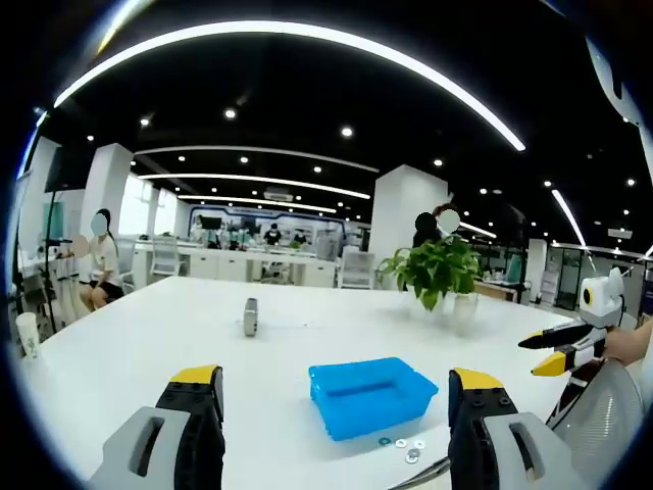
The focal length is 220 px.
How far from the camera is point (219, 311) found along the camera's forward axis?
59.0 centimetres

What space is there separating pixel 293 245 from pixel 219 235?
2000mm

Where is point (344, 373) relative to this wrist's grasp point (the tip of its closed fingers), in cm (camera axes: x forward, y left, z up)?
(20.1, -0.4, -11.4)

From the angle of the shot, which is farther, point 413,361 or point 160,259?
point 160,259

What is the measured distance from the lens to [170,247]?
6.820ft

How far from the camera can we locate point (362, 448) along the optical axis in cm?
19.4

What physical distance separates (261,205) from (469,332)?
5.387 meters

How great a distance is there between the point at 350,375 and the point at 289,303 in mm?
532

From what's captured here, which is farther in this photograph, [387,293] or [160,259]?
[160,259]

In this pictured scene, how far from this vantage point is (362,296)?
3.594 ft

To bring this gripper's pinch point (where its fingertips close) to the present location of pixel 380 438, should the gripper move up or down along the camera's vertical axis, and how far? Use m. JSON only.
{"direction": "down", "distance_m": 0.168}

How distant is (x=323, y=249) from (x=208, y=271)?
6.130 ft

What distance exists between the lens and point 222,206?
504.0 centimetres

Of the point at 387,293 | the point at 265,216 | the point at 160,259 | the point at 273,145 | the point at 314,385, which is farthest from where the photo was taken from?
the point at 265,216

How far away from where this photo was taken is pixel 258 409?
0.241 m

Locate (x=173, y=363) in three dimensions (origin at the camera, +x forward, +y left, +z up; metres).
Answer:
(0.277, 0.302, -0.179)

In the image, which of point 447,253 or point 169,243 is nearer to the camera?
point 447,253

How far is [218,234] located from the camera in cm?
487.6

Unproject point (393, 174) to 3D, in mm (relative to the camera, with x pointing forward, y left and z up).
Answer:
(3365, -917, 1563)

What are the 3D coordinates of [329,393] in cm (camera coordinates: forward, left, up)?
(30.3, 1.7, -20.5)

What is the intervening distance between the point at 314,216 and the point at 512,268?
4.476 meters

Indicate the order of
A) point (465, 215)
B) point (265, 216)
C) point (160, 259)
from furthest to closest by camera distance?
point (265, 216) > point (465, 215) > point (160, 259)

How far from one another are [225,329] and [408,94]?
2.551 meters

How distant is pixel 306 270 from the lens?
2801mm

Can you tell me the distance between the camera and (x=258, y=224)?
200.35 inches

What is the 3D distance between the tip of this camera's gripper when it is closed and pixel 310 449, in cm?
17.9

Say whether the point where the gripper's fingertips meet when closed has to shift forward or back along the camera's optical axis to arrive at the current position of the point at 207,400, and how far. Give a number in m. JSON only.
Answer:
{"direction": "back", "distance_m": 0.053}
